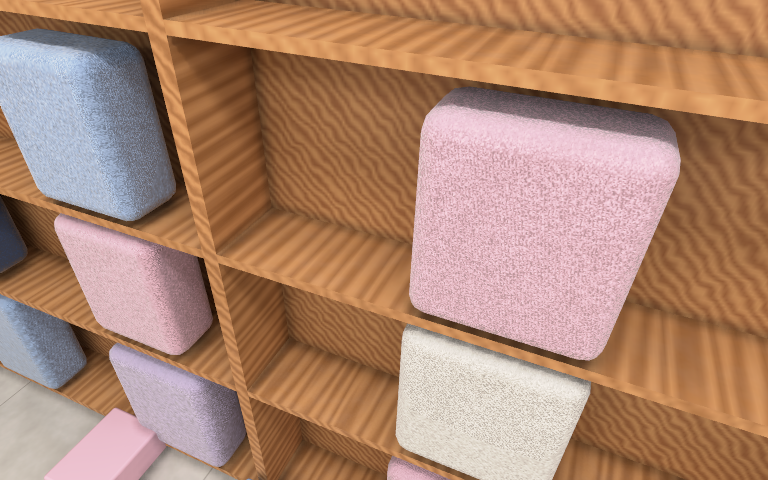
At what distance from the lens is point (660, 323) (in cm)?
114.6

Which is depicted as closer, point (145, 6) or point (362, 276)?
point (145, 6)

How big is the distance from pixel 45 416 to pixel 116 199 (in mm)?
1743

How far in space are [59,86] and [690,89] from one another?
4.380 feet

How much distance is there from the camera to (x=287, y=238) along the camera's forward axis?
1.39m

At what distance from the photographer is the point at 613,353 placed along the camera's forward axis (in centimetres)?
106.6

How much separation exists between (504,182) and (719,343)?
27.49 inches

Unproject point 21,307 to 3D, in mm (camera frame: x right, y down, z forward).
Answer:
(-1632, 304, 2156)

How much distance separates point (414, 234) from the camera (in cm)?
101.5

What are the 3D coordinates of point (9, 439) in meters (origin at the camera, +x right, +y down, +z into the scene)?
(-1.799, 0.958, 2.301)

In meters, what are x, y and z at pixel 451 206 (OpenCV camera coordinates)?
(0.129, -0.064, 0.916)

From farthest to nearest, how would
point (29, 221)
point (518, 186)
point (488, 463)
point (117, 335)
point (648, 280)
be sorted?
1. point (29, 221)
2. point (117, 335)
3. point (488, 463)
4. point (648, 280)
5. point (518, 186)

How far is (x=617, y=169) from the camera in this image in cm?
76.1

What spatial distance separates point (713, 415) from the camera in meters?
0.96

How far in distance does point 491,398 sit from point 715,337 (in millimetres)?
536

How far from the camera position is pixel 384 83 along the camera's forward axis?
3.765 feet

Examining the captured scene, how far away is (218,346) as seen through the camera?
1.83 meters

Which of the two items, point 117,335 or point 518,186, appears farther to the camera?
point 117,335

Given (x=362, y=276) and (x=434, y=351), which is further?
(x=362, y=276)

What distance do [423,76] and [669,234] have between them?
659 mm

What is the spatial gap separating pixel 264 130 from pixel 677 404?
1209 mm

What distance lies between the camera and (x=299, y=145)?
4.421 feet

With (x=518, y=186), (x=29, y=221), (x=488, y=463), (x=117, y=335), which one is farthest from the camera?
(x=29, y=221)
